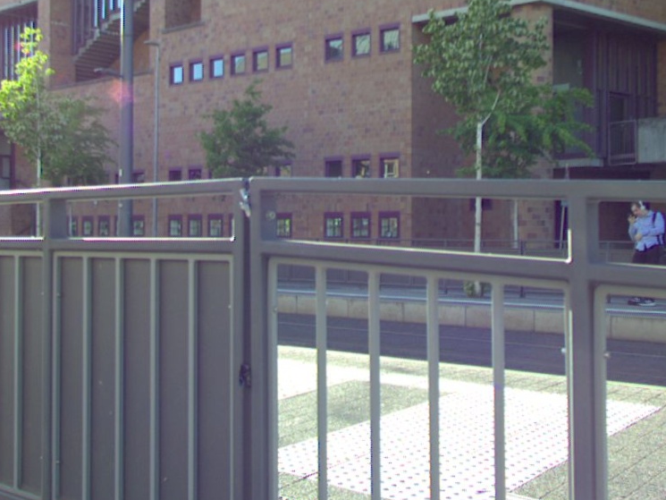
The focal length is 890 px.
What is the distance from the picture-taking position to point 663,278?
13.9 meters

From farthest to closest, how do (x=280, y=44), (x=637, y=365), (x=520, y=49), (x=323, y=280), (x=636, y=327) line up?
(x=280, y=44) → (x=323, y=280) → (x=520, y=49) → (x=636, y=327) → (x=637, y=365)

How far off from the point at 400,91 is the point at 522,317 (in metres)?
19.7

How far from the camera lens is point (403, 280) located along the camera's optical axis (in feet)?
54.5

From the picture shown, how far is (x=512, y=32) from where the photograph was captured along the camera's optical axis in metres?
14.5

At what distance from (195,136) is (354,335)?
26.5 m

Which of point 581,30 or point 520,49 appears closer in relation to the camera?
point 520,49

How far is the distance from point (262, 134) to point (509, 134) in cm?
897

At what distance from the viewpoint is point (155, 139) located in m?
34.4

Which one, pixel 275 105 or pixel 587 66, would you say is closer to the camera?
pixel 587 66

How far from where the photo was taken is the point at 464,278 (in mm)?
15953

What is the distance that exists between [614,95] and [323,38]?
10.7m

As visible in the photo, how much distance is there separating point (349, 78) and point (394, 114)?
2.31 metres

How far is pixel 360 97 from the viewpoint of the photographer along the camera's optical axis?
31.8 m

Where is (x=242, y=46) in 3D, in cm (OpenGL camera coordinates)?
(-363, 787, -3518)

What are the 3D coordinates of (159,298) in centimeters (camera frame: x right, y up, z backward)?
(-322, -87, -1629)

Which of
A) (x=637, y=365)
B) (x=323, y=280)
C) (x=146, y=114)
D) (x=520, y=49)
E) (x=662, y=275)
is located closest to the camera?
(x=637, y=365)

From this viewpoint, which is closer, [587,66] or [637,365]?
[637,365]

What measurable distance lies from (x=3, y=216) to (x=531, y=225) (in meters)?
30.4

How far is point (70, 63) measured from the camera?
43.9 meters

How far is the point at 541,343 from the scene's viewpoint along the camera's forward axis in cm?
1139

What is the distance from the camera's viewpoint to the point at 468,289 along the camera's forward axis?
1552 cm

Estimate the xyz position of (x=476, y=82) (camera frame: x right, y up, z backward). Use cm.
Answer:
(225, 259, -1434)
